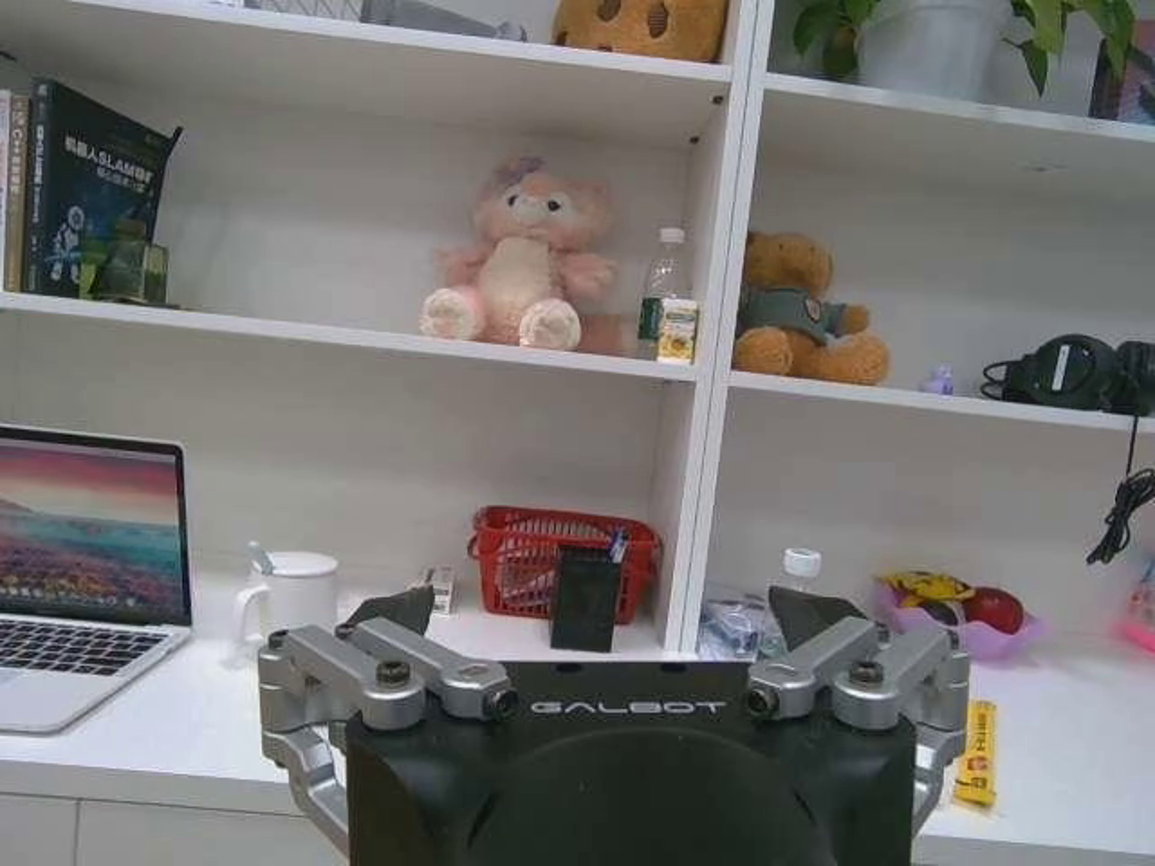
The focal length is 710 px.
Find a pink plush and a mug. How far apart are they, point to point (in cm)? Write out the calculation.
Pink plush: pixel (515, 284), depth ~ 90.6 cm
Mug: pixel (295, 596), depth ~ 69.4 cm
Difference in the image plane ~ 40.6 cm
Depth difference = 90.6 - 69.4 = 21.2 cm
Distance = sqrt(difference in the image plane**2 + depth difference**2) = sqrt(40.6**2 + 21.2**2) = 45.8 cm
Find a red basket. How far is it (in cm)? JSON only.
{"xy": [515, 542], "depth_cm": 89.4}
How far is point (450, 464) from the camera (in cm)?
106.3
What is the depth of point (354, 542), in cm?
106.6
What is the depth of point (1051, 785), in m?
0.63
